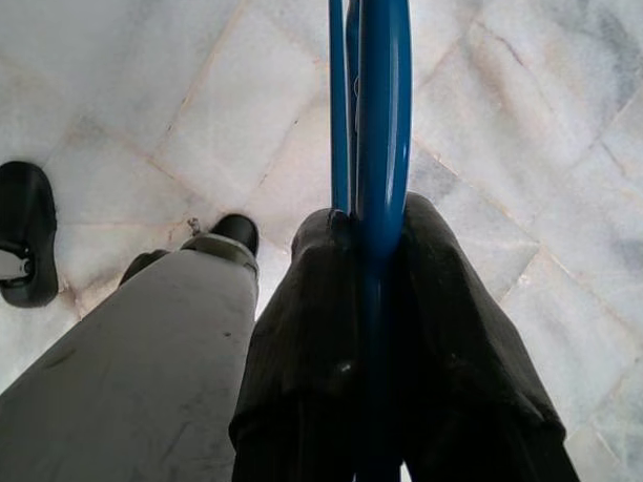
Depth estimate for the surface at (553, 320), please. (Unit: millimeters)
722

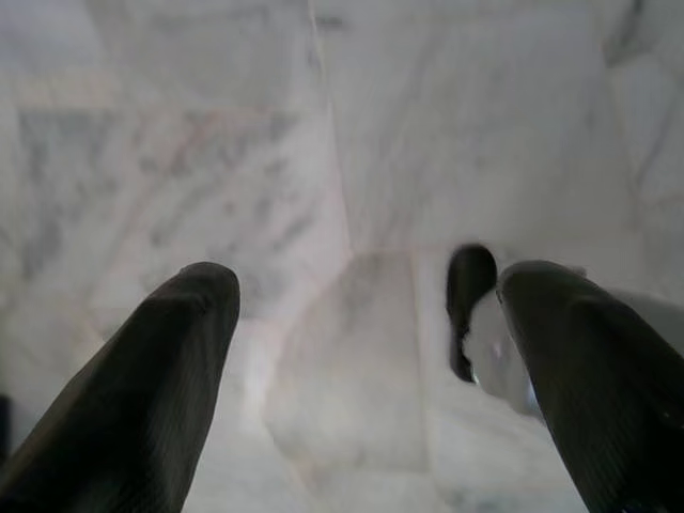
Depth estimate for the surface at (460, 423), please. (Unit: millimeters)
622

